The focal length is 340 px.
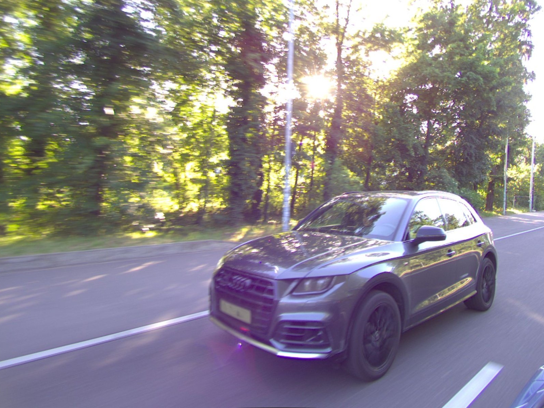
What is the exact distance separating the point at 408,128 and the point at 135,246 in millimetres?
18128

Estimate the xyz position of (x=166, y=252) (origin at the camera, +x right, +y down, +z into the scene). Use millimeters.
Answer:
(-2841, 1266, 9178)

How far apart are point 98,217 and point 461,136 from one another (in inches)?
1005

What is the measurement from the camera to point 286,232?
14.6 feet

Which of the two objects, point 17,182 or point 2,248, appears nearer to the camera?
point 2,248

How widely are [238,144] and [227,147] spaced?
0.55 meters

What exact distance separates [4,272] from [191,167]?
13.0m

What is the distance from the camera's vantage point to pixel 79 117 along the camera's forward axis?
869 cm

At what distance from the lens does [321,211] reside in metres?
4.75

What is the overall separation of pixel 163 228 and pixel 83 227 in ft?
13.5

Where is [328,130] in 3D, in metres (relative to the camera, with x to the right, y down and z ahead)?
(2.61, -3.25, 15.37)

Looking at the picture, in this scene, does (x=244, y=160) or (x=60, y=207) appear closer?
(x=60, y=207)

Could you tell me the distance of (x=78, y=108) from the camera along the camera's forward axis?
8.88 meters

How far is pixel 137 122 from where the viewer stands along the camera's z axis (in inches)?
390

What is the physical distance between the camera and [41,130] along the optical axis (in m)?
9.05

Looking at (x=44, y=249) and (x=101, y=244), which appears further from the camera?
(x=101, y=244)

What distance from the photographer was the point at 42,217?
887 centimetres

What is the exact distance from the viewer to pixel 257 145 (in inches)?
542

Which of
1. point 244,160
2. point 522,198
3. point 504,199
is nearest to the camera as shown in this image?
point 244,160

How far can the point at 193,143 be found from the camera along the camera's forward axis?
58.8ft

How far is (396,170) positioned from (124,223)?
823 inches

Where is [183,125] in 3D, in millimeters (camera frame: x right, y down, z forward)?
(-4498, -3876, 17328)

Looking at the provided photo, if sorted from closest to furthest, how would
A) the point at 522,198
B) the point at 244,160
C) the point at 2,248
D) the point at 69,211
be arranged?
1. the point at 2,248
2. the point at 69,211
3. the point at 244,160
4. the point at 522,198
